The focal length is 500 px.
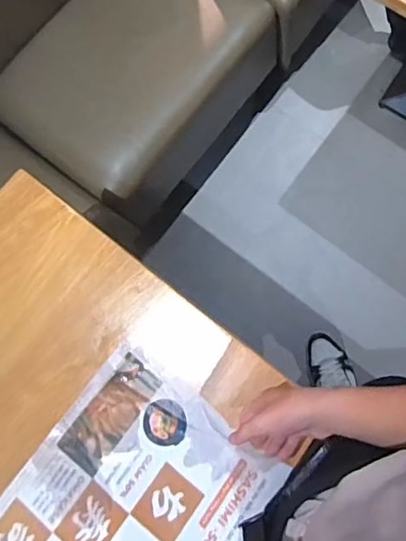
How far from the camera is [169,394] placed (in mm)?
735

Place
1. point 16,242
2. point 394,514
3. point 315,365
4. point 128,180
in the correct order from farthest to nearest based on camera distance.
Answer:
point 315,365
point 128,180
point 16,242
point 394,514

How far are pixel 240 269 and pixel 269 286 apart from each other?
0.09m

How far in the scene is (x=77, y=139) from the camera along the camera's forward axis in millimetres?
1130

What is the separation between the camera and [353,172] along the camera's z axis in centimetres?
137.7

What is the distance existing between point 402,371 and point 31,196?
3.272ft

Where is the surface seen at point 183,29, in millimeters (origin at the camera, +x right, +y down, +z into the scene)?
(-45, -553, 1071)

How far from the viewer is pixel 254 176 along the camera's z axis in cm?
142.6

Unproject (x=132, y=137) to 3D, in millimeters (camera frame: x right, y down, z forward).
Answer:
(-152, -301, 1104)

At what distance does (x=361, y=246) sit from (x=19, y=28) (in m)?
1.03

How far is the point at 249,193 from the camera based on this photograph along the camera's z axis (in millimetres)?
1429

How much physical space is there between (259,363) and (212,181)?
815mm

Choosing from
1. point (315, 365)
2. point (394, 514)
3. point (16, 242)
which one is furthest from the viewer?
point (315, 365)

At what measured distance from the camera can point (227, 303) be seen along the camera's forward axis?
140.1 centimetres

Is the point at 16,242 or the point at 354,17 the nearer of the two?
the point at 16,242

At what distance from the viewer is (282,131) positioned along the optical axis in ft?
4.63

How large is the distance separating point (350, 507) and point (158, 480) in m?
0.35

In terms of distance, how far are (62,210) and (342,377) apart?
0.82 meters

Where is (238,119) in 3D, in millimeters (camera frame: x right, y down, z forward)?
(107, -443, 1397)

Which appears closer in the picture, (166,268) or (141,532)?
(141,532)

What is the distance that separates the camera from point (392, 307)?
4.424 feet

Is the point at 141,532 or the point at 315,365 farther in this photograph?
the point at 315,365

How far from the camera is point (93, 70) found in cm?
111.3
